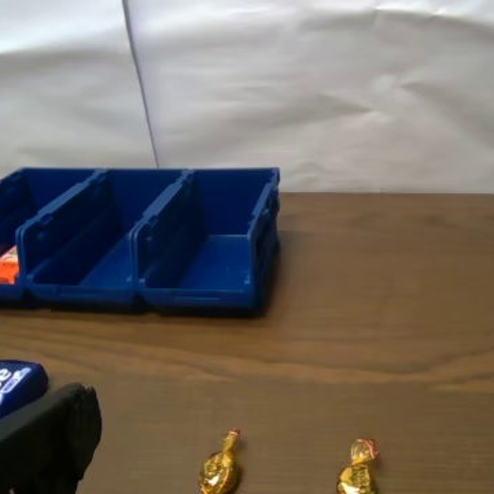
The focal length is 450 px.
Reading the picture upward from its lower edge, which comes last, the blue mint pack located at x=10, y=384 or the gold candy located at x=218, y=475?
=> The blue mint pack
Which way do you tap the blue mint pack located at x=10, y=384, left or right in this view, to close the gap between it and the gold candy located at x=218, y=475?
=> Right
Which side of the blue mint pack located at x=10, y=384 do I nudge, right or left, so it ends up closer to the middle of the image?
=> Left
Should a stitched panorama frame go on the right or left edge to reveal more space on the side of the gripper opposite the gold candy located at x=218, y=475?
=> Right
